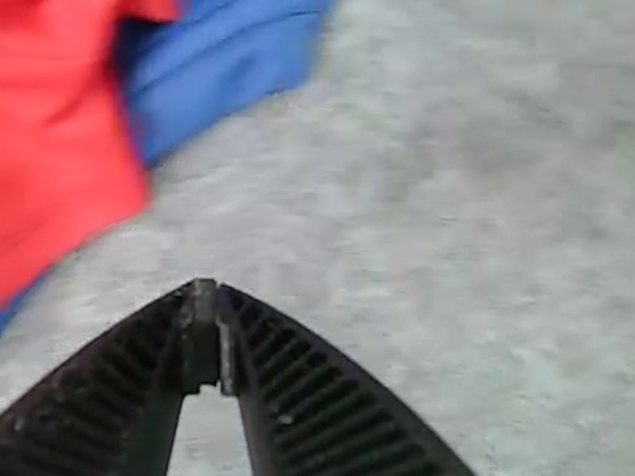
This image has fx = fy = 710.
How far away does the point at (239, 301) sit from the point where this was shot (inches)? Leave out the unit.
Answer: 4.8
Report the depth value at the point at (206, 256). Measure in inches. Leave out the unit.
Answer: 7.4
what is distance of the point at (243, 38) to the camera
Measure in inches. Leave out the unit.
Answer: 6.2
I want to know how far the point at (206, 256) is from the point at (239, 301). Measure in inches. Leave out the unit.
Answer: 2.6
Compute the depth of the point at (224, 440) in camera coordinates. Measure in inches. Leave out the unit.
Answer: 8.2
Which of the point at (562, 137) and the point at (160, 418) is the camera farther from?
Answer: point at (562, 137)
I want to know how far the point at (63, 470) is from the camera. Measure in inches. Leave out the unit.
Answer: 3.3
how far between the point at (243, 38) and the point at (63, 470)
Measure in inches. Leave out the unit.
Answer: 4.1
